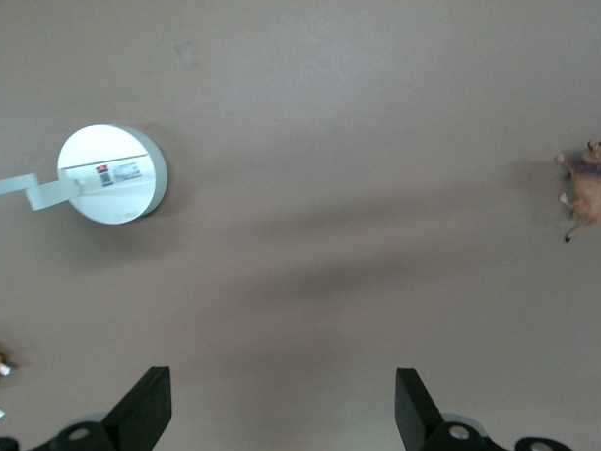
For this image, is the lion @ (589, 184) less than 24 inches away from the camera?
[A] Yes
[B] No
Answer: A
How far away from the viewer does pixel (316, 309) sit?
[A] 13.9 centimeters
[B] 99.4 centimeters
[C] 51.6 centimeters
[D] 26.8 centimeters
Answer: C
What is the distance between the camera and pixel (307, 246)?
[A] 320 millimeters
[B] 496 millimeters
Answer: B
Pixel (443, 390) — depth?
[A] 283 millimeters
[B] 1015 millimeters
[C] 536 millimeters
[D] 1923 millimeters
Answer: C
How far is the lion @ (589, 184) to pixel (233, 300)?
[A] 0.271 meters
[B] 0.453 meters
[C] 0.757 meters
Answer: B
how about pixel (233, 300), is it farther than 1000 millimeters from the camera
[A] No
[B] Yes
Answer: A
